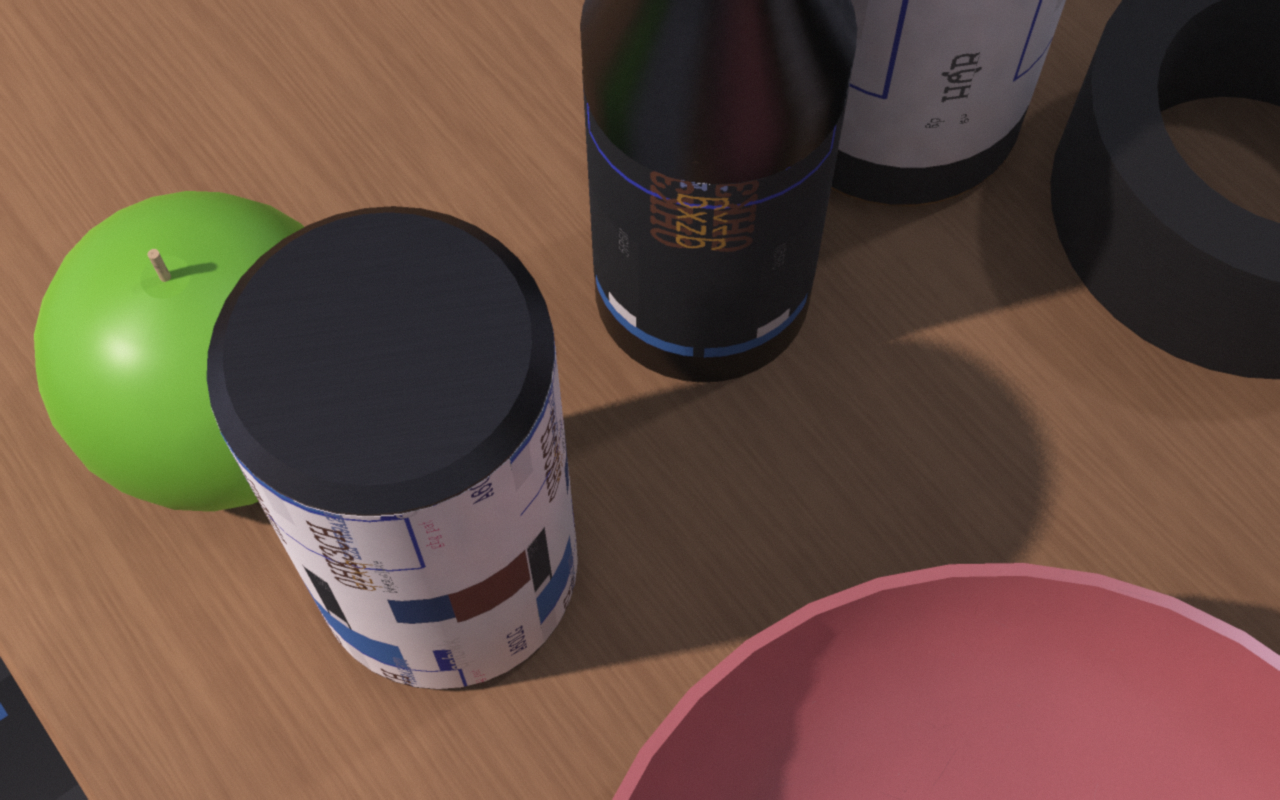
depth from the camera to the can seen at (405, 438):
0.298 meters.
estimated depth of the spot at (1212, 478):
0.427 meters.
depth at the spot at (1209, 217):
0.405 meters.
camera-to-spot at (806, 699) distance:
0.374 meters.
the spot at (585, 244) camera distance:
0.459 meters.
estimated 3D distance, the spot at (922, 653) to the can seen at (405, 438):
0.144 meters.
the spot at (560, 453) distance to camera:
0.339 meters.
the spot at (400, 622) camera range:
0.352 meters.
